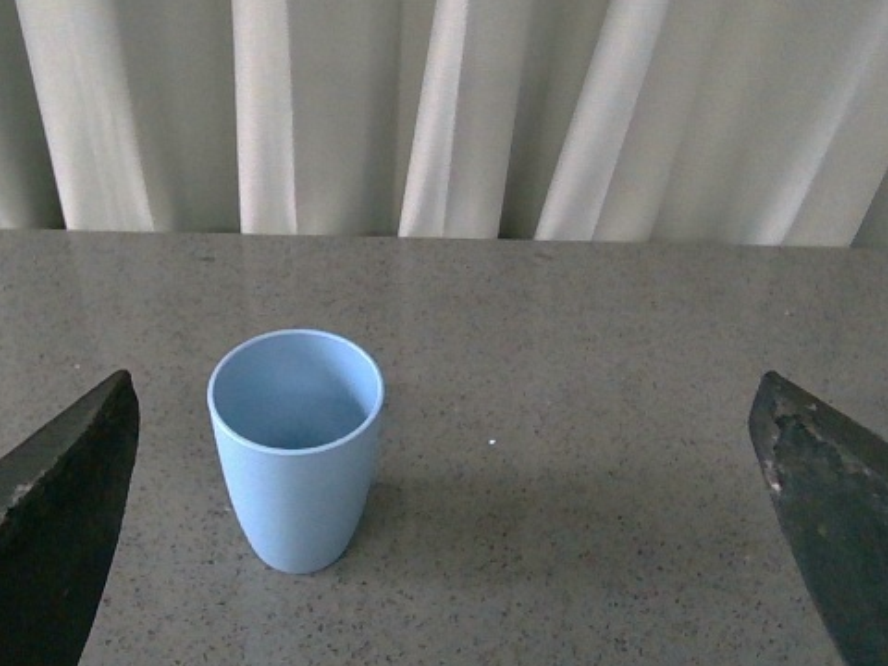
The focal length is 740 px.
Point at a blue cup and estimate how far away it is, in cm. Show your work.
Location: (298, 394)
Opposite edges: (296, 330), (296, 572)
Size in the image = 572 - 330 = 242 px
Actual size ≈ 11.8 cm
Depth = focal length × actual size / size in the image = 740 × 11.8 / 242 = 36.1 cm
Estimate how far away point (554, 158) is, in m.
0.615
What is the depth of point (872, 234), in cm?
66.5
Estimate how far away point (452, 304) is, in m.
0.559
